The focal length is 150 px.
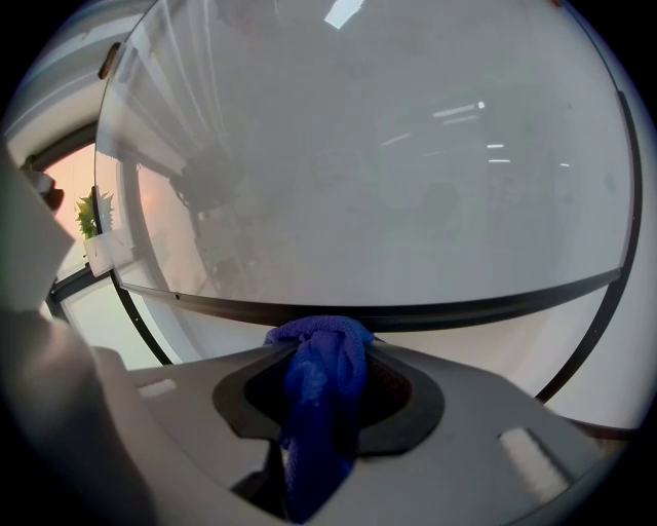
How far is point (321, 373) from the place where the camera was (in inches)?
3.11

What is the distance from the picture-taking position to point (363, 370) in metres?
0.080

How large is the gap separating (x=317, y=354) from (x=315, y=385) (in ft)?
0.059

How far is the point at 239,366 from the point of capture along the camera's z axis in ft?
0.202

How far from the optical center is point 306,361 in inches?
3.21

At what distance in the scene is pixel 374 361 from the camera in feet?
0.252

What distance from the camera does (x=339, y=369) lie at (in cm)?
8.2

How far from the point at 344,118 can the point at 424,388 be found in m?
0.142

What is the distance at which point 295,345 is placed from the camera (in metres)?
0.091

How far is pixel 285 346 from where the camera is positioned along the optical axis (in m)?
0.088

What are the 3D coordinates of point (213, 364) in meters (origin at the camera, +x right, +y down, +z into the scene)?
(-0.058, 0.050, 0.058)

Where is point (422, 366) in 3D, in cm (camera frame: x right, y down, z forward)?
(4.6, 5.2, 6.2)

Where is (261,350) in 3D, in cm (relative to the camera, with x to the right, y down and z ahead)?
(-4.0, 5.2, 8.0)

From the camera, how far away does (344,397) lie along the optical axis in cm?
7.6
